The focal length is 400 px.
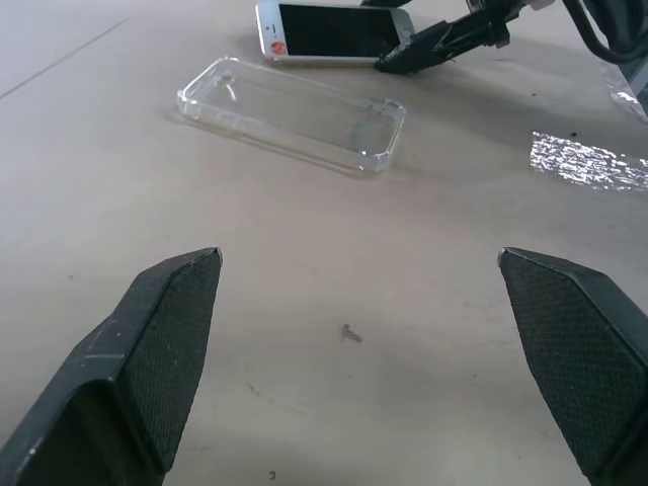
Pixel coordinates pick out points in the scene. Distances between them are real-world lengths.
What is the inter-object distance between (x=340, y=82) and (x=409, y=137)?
70mm

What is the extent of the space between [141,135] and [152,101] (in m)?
0.032

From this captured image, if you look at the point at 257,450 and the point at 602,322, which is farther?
the point at 257,450

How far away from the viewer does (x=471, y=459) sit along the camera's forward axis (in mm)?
115

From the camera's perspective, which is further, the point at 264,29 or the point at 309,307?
the point at 264,29

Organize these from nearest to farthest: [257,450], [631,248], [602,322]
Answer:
[602,322]
[257,450]
[631,248]

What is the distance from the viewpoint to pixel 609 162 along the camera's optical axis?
9.51 inches

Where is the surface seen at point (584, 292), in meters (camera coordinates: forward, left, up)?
(0.069, -0.046, -0.008)

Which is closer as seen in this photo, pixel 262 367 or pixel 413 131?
pixel 262 367

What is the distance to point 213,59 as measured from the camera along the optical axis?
0.265m

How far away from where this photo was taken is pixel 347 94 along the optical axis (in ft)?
0.839

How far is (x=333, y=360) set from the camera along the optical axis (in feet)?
0.447

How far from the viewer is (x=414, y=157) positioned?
0.219 meters

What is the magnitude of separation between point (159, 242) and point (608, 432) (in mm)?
150

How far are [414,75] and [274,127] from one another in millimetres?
126

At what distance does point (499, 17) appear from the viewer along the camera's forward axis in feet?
0.784

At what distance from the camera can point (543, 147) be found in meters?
0.245

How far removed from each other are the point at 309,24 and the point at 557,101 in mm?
187

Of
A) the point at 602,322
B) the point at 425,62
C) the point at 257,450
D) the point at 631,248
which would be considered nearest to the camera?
the point at 602,322

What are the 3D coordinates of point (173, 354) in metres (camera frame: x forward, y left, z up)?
(0.072, 0.027, -0.020)

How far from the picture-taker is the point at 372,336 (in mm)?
144

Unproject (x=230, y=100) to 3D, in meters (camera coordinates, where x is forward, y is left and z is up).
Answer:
(0.235, 0.055, 0.085)

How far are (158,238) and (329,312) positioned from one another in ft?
0.247
